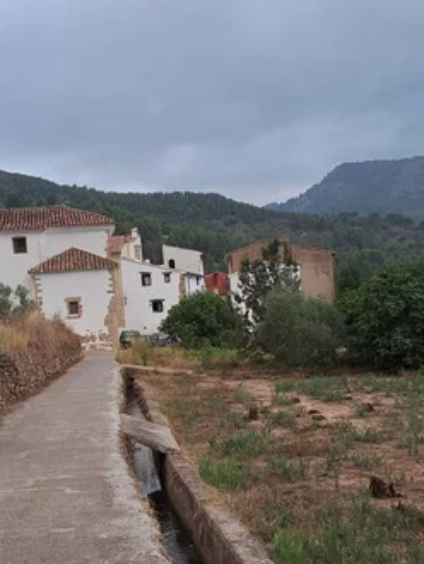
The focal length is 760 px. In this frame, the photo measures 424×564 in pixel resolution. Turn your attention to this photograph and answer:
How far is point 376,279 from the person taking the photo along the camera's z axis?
25.3m

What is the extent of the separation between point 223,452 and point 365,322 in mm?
15505

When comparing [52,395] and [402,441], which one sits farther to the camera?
[52,395]

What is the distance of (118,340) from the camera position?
43196 millimetres

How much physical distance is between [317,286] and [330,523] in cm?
5827

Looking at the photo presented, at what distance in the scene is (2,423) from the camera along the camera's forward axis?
38.9 ft

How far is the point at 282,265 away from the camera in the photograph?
1299 inches

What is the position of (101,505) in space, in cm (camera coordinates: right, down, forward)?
(-95, 192, 650)

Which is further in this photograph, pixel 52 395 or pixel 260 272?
pixel 260 272

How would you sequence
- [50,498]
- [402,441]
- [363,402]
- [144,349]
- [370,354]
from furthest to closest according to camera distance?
[144,349]
[370,354]
[363,402]
[402,441]
[50,498]

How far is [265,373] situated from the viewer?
24878 millimetres

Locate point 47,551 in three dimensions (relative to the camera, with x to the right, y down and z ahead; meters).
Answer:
(-1.15, 1.88, 5.24)

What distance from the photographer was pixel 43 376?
19439 mm

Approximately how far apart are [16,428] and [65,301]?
3219 centimetres

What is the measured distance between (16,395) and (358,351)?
13.2 metres

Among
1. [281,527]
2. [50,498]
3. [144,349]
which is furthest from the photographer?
[144,349]

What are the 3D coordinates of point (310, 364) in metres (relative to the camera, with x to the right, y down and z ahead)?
(3.23, 2.76, 25.63)

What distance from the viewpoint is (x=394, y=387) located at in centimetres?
1765

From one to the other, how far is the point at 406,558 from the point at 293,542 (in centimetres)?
71

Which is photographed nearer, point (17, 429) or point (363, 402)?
point (17, 429)

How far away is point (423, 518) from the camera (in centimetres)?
575

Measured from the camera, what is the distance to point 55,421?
11815 millimetres

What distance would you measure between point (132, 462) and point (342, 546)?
489 cm
